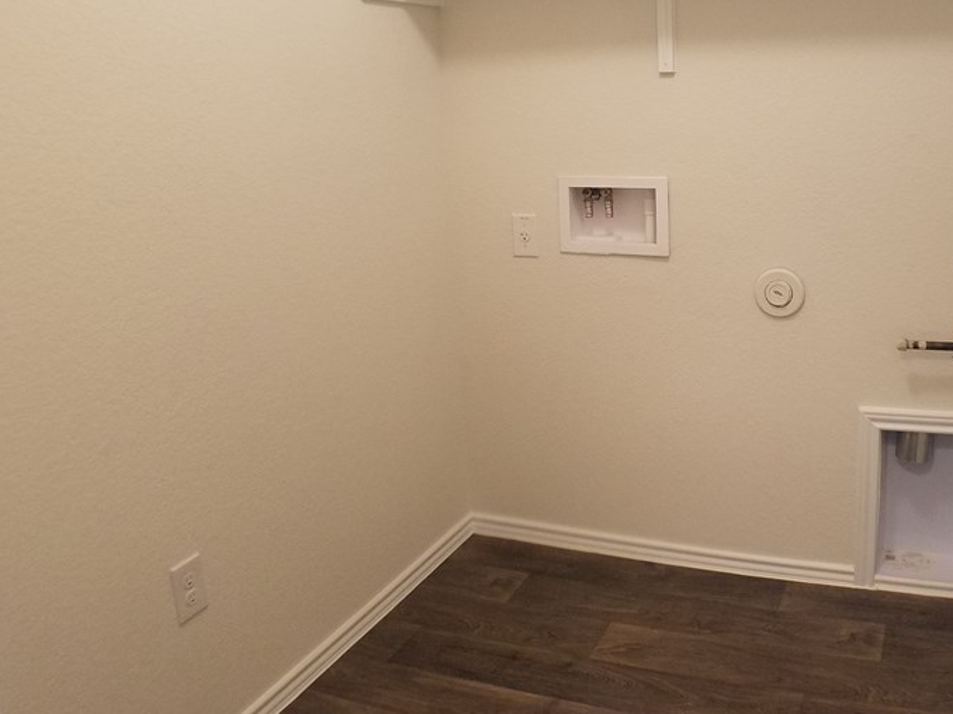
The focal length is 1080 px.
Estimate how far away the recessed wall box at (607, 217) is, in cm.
286.7
